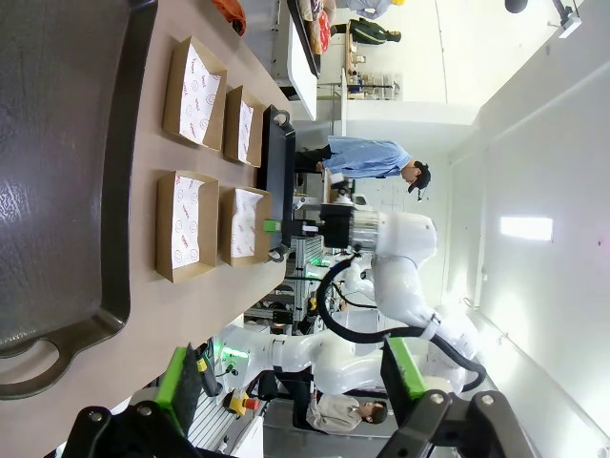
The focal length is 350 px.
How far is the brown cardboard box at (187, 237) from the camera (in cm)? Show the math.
True span ≈ 15.7 cm
Endpoints: (187, 171), (187, 279)
Apparent span = 279 - 171 = 108 px
Distance = focal length × true span / apparent span = 350 × 15.7 / 108 = 50.9 cm
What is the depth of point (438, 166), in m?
4.823
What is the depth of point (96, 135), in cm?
29.7
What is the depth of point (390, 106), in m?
4.298
